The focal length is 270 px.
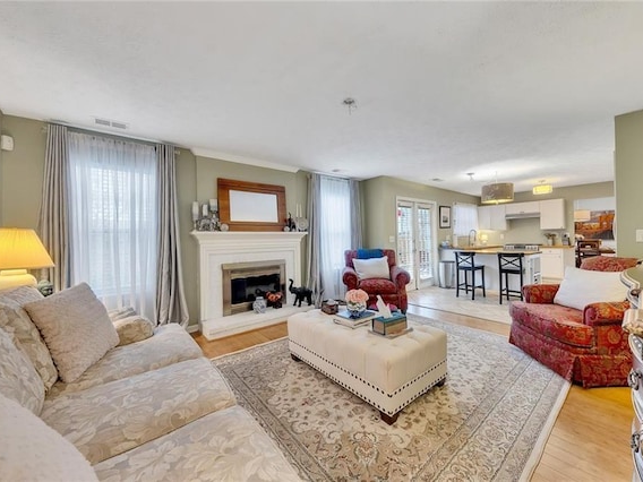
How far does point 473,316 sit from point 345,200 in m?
2.97

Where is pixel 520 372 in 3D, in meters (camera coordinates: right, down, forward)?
(1.71, 1.13, 2.22)

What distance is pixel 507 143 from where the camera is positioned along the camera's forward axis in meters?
3.35

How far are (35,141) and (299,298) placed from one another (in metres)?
3.39

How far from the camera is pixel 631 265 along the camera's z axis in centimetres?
231

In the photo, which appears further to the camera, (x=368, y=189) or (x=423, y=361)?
(x=368, y=189)

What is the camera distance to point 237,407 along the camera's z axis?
124cm

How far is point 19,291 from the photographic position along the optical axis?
5.20ft

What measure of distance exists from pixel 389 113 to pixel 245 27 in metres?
1.51

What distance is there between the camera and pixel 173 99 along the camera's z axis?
7.63 feet

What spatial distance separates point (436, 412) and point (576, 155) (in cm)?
441

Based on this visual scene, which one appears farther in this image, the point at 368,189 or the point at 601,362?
the point at 368,189

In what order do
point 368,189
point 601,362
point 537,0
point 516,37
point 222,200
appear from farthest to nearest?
point 368,189 > point 222,200 > point 601,362 > point 516,37 > point 537,0

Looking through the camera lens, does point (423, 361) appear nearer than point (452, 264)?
Yes

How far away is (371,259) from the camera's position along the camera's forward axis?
447 cm

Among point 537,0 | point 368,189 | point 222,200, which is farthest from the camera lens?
point 368,189

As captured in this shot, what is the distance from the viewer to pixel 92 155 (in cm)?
301

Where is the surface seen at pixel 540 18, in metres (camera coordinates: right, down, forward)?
(1.21, -1.22, 1.42)

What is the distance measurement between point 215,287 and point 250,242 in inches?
31.1

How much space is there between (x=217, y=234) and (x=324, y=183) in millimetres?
2173

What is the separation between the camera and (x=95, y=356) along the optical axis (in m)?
1.58

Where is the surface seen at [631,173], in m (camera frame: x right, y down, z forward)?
(3.05, -0.66, 2.50)

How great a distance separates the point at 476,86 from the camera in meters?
2.09
